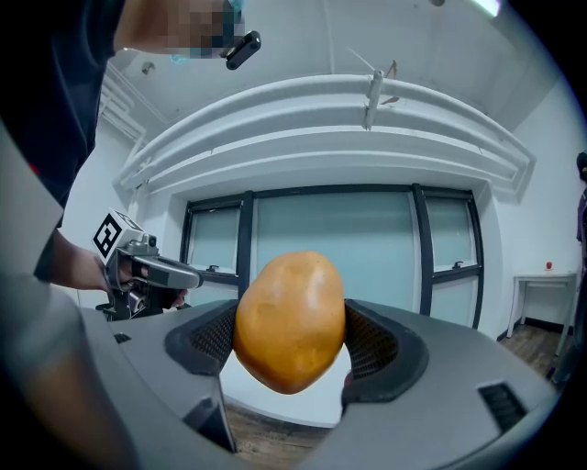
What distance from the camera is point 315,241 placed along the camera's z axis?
1281 mm

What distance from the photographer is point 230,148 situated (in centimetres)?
106.5

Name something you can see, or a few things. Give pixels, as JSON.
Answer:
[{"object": "food", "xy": [290, 321]}]

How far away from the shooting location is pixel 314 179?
1.195 meters

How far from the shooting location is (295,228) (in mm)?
1341

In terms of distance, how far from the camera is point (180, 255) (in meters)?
1.431

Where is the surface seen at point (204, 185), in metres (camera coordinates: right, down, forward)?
(-0.917, -0.479, 1.238)

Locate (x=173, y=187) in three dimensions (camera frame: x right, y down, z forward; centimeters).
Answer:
(-146.6, -55.0, 134.1)

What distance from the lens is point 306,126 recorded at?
834 mm

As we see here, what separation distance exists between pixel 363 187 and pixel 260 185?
1020mm

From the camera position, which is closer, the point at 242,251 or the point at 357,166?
the point at 357,166

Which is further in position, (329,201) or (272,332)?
(329,201)

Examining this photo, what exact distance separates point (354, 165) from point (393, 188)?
57.4 centimetres

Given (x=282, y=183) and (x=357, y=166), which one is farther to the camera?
(x=282, y=183)

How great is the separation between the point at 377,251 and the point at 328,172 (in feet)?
2.702

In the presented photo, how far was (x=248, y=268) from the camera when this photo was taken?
4.283ft

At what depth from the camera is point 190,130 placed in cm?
75.6

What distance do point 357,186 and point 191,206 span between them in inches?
78.51
